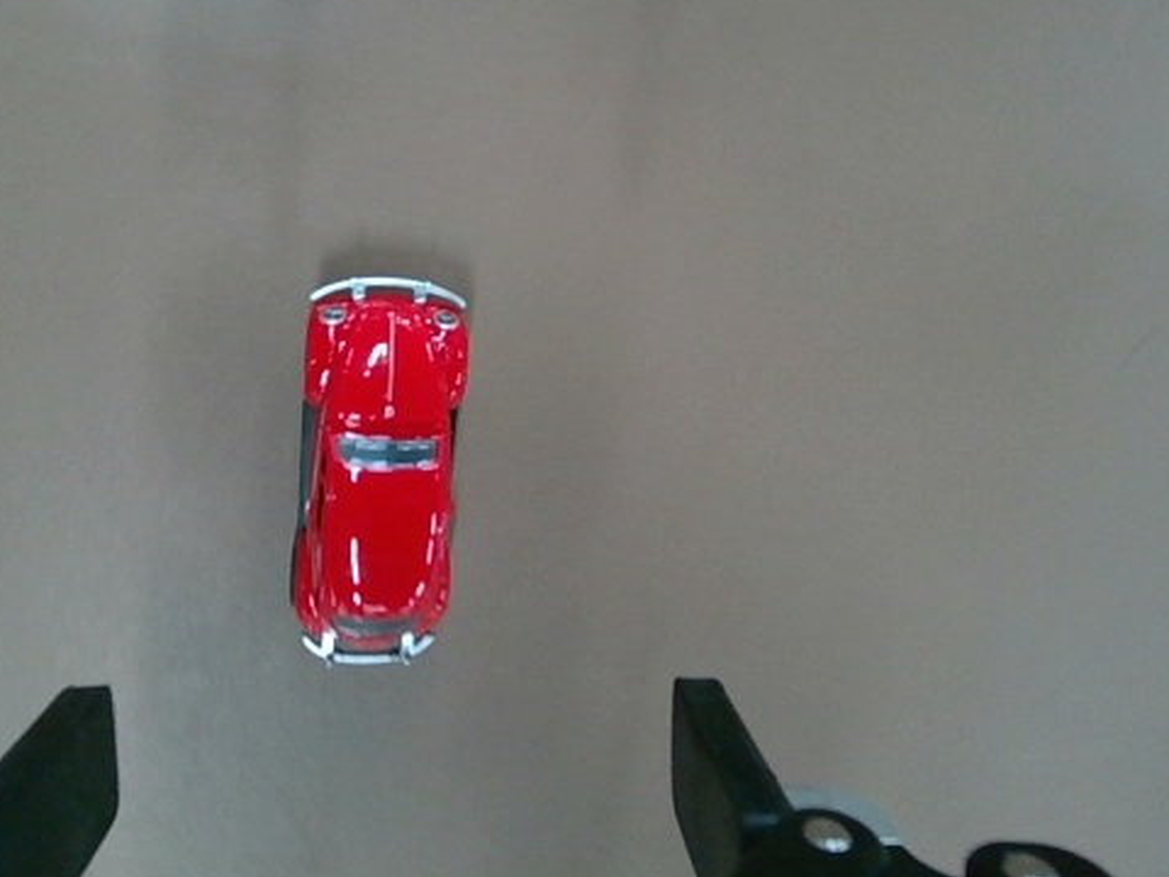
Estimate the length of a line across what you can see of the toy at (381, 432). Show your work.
True size ~ 11.6 cm
Edge pixels: (366, 663), (391, 279)
Apparent size = sqrt((391 - 366)**2 + (663 - 279)**2) = 385 px
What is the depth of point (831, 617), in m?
0.324
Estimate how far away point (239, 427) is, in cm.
27.4
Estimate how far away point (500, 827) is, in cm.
32.0
